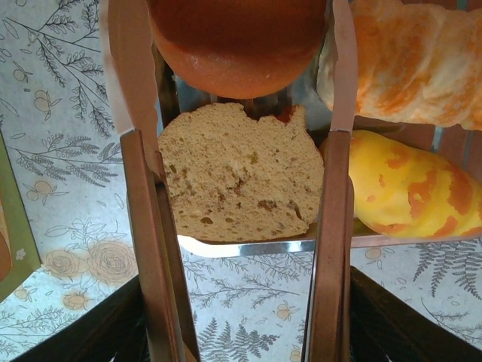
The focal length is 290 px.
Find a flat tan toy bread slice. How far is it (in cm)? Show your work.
Location: (241, 177)
Edge pixels: (238, 103), (246, 241)
Size in pixels = sqrt((246 - 238)^2 + (241 - 103)^2) = 138 px
Real size: about 8.9 cm
Distance = focal length * real size / size in pixels = 290 * 8.9 / 138 = 18.7 cm
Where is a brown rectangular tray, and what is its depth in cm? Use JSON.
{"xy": [248, 246], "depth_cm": 21.8}
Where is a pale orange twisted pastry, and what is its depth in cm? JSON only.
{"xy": [410, 61], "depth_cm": 13.9}
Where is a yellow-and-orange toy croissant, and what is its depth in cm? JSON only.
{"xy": [407, 189], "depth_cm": 17.4}
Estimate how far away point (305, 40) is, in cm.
14.0
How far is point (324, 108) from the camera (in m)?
0.191
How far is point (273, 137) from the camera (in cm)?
17.3
